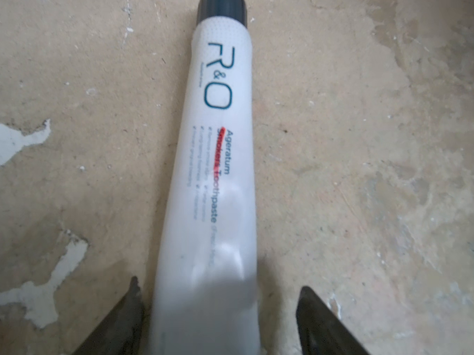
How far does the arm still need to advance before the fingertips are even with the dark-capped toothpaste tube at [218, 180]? Approx. 2.1 centimetres
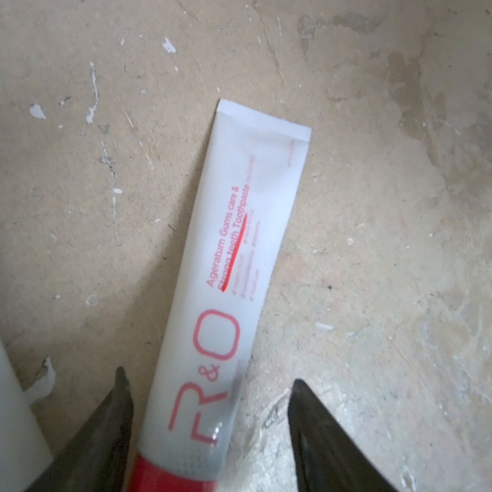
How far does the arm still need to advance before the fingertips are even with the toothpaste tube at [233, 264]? Approx. 3.2 centimetres
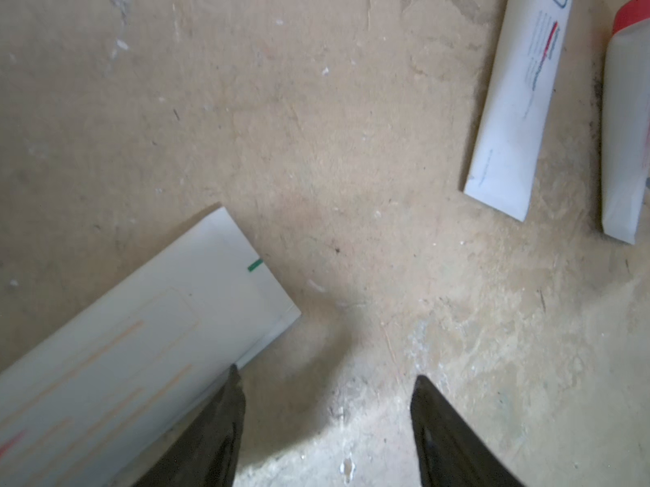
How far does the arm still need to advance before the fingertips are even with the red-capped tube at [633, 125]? Approx. 13.7 centimetres
